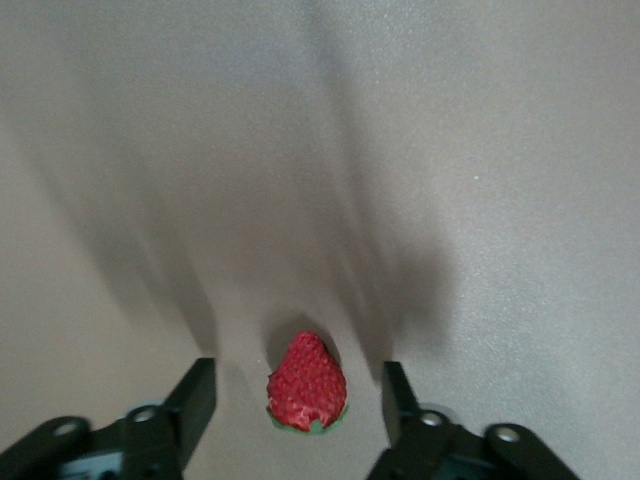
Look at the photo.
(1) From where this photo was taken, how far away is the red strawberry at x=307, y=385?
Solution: 14.5 centimeters
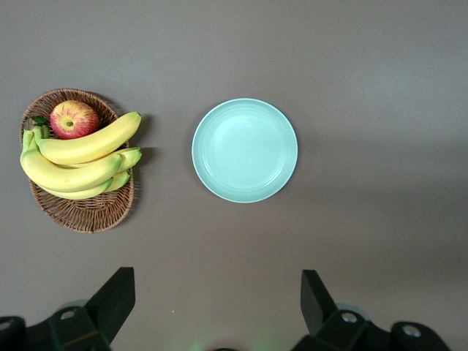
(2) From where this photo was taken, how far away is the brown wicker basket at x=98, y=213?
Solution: 58.4 centimeters
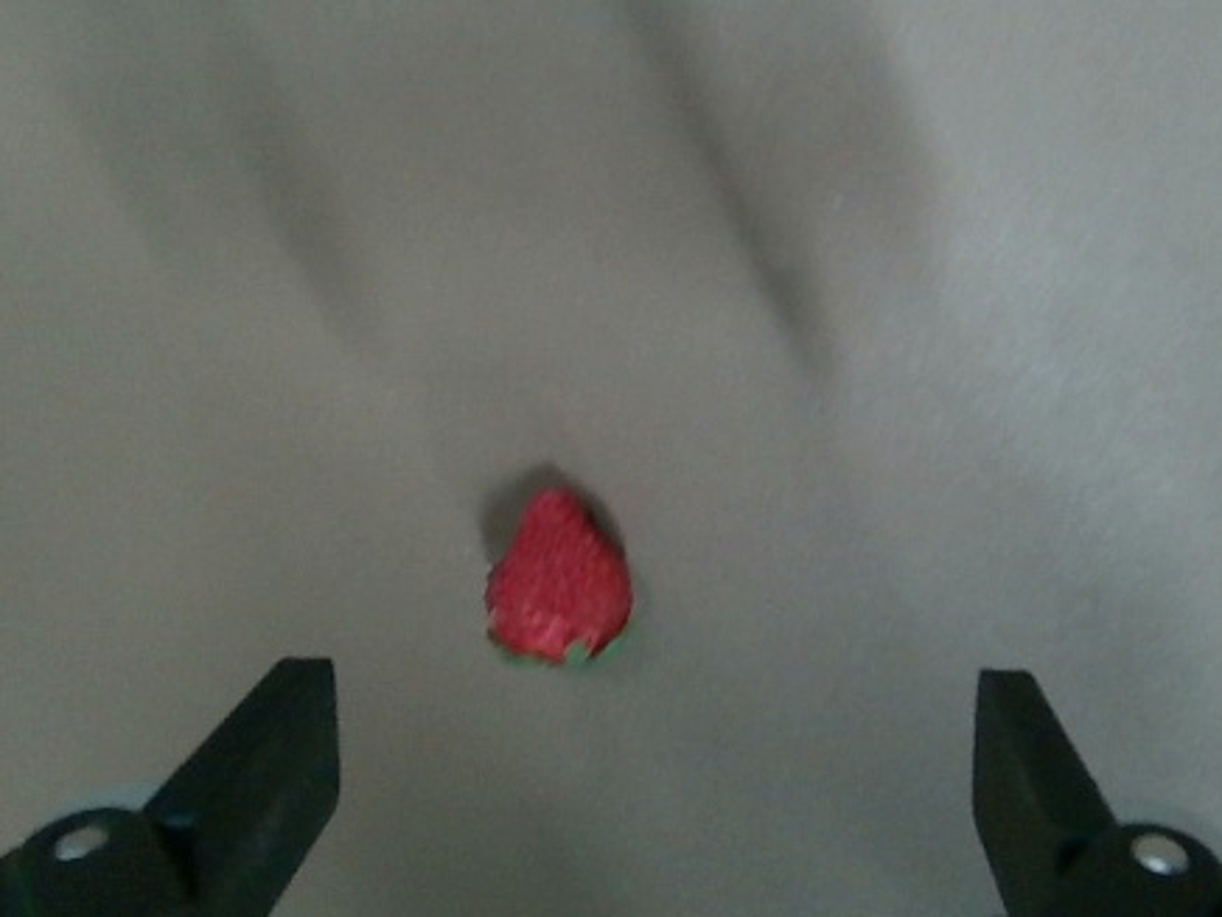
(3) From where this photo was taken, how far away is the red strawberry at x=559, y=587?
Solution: 22.7 centimeters
